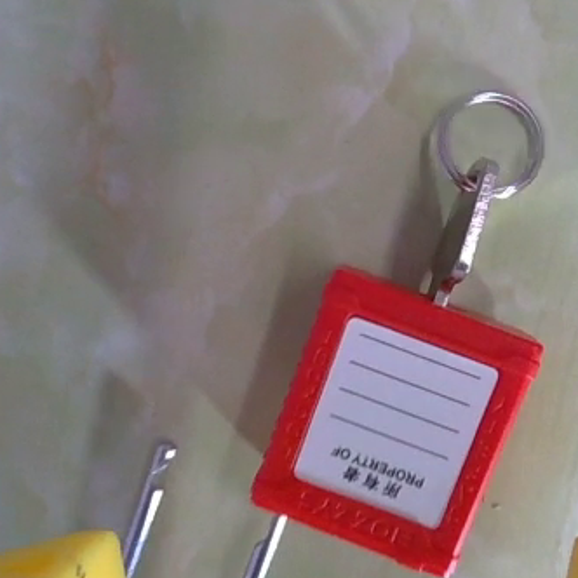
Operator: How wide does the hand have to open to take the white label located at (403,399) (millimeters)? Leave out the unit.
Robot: 27
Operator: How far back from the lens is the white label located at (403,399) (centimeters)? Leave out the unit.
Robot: 11.9
